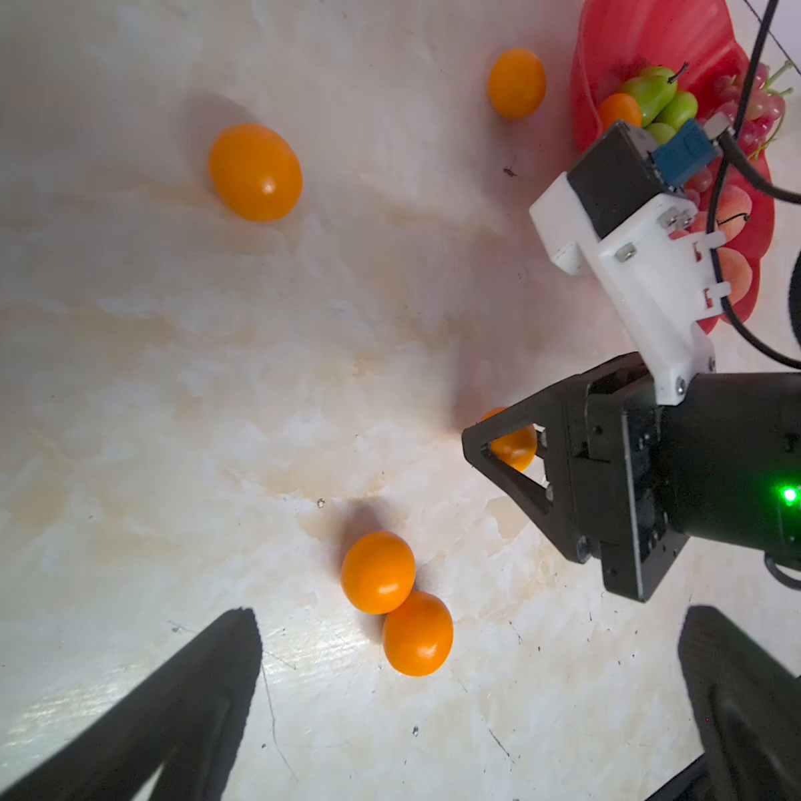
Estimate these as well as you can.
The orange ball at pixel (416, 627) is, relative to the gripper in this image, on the left.
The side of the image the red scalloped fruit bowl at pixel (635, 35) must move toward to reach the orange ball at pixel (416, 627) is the left.
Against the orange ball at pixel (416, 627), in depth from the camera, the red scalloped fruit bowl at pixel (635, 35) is farther.
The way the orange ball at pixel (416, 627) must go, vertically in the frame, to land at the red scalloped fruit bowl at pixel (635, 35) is up.
